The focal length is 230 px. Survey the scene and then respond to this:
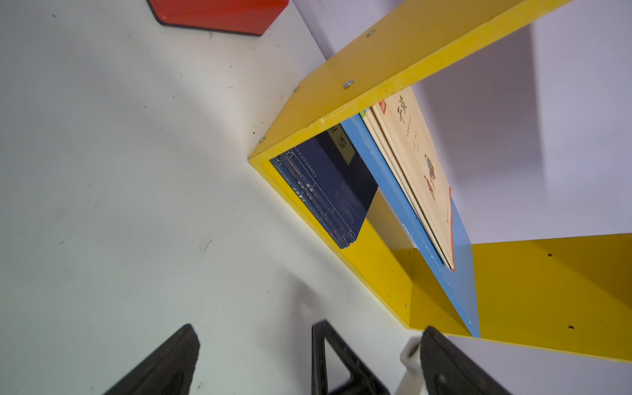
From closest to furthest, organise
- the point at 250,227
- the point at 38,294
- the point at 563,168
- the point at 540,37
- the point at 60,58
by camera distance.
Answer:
the point at 38,294 → the point at 60,58 → the point at 250,227 → the point at 540,37 → the point at 563,168

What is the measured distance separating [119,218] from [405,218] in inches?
10.57

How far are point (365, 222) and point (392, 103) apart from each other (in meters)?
0.249

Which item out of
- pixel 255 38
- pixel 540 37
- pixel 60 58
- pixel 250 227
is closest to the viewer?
pixel 60 58

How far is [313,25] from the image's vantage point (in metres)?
0.471

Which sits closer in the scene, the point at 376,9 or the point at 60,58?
the point at 60,58

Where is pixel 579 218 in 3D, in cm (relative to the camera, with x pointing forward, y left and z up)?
(62.4, -69.6, -5.1)

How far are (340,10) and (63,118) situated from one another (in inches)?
17.91

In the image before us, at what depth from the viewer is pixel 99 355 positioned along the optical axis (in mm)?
154

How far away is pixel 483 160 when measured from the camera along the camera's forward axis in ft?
1.914

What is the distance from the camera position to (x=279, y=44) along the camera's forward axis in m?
0.372

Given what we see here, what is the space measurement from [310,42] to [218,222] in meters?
0.377

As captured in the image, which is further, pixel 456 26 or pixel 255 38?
pixel 255 38

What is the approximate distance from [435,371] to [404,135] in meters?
0.231

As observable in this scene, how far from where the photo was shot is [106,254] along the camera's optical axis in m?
0.167

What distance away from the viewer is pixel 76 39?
0.591ft

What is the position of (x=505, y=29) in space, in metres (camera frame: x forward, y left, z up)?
(0.132, -0.104, 0.086)

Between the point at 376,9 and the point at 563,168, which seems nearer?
the point at 376,9

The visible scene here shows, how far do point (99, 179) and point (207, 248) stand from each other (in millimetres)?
100

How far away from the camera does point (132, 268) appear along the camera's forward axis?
17.8 cm

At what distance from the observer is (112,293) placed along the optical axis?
0.543 ft

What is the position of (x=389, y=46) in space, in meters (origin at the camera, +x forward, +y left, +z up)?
(0.216, -0.067, 0.129)

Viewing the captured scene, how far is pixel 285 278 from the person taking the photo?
293 millimetres
